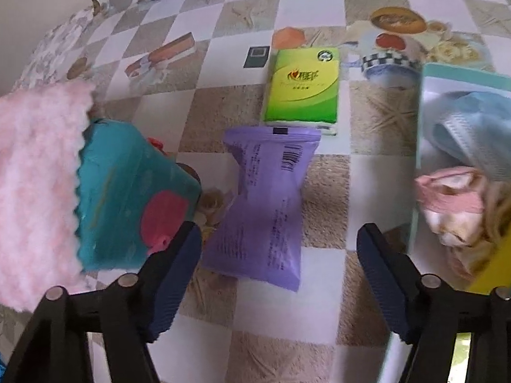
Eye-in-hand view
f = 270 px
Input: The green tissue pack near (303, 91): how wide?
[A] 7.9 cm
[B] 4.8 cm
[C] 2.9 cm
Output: [B] 4.8 cm
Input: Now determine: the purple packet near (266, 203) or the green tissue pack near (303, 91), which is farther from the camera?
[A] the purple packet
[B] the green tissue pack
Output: [B] the green tissue pack
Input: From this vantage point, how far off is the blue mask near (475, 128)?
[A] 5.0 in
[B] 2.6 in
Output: [A] 5.0 in
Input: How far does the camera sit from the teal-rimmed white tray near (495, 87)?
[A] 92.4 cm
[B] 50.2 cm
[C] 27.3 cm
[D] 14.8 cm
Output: [D] 14.8 cm
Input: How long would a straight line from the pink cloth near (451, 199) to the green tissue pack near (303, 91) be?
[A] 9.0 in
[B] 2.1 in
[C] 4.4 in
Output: [C] 4.4 in
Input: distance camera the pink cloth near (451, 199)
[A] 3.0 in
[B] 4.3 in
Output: [B] 4.3 in
